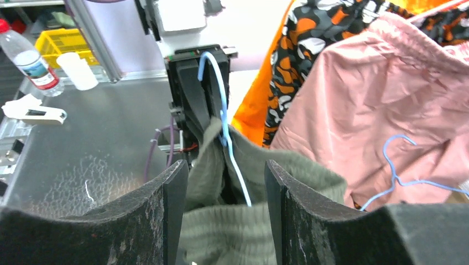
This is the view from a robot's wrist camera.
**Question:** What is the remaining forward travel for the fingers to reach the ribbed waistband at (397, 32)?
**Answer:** 199 millimeters

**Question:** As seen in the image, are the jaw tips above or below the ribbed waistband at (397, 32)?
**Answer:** below

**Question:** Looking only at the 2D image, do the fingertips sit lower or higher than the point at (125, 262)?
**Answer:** higher

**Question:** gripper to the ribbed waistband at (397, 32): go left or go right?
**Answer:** right

